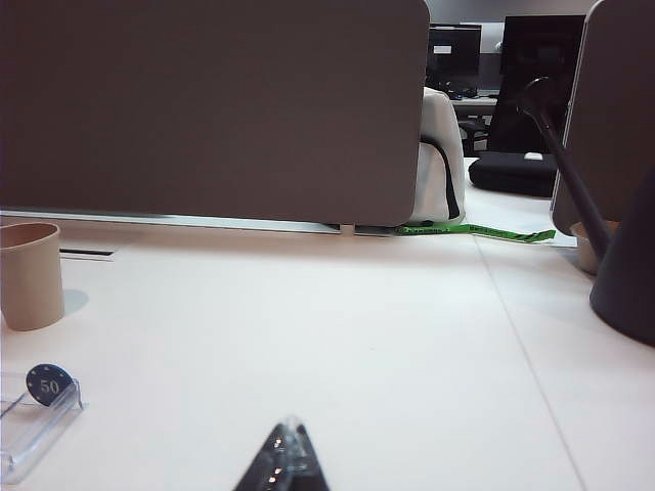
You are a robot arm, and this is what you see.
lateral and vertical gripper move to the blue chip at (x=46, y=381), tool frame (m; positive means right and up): (-0.211, -0.191)
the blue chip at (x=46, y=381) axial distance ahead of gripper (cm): 18.0
